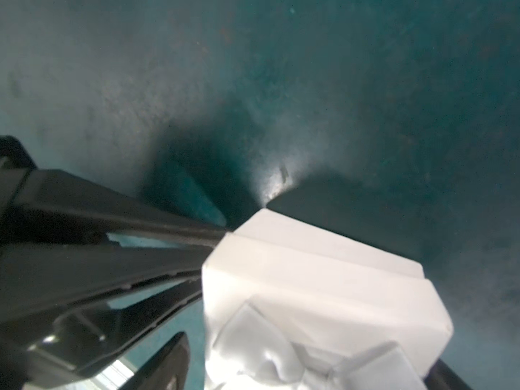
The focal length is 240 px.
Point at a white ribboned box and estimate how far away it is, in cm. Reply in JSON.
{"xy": [347, 297], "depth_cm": 7.2}
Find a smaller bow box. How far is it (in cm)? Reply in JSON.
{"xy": [330, 328], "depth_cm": 7.1}
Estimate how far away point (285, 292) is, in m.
0.070
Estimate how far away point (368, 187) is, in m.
0.098
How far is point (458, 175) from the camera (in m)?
0.086
